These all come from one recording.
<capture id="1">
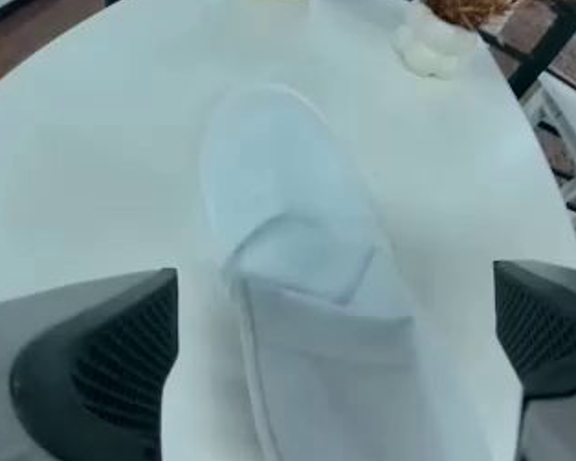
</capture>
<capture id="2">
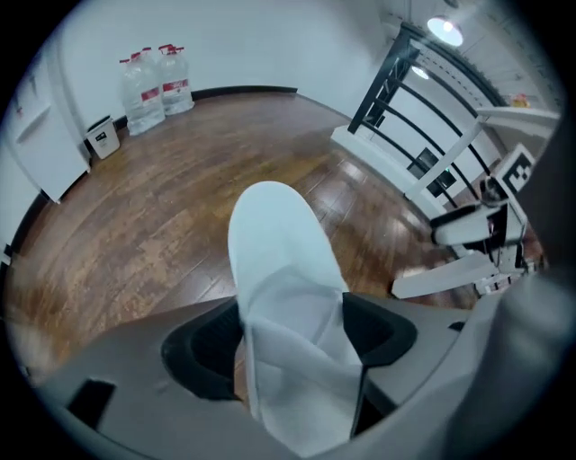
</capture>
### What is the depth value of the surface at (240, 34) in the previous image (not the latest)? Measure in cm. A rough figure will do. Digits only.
29

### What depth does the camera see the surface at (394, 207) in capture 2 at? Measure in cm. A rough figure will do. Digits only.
69

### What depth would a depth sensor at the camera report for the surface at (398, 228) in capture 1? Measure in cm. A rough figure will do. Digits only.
22

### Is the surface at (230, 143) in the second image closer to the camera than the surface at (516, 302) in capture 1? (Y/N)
N.

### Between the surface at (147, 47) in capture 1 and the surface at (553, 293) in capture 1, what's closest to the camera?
surface at (553, 293) in capture 1

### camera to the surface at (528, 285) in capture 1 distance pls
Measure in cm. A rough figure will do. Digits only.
8

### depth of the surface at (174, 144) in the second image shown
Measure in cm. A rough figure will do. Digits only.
49

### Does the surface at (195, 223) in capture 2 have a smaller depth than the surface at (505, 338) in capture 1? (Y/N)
N.

